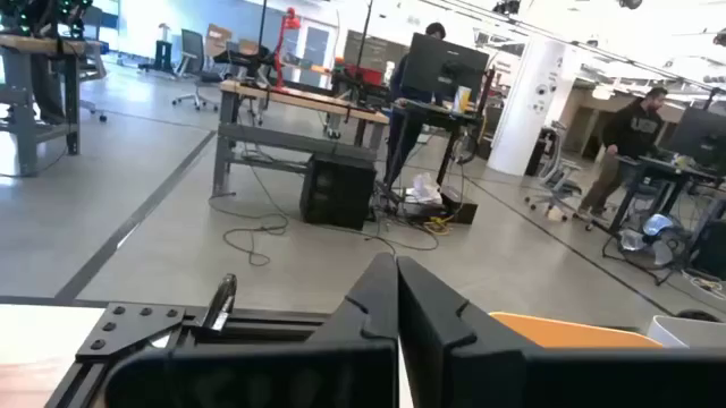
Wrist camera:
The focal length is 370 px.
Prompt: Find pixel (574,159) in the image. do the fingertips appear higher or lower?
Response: The fingertips are lower in the image.

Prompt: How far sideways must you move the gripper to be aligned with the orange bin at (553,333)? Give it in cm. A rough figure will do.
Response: 16 cm right or so.

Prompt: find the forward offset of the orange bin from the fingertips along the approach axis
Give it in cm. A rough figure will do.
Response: 18 cm or so.

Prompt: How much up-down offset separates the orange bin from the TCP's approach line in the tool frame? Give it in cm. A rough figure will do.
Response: The orange bin is 17 cm down.

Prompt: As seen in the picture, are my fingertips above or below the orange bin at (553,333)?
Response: In the picture, the fingertips are above the orange bin at (553,333).

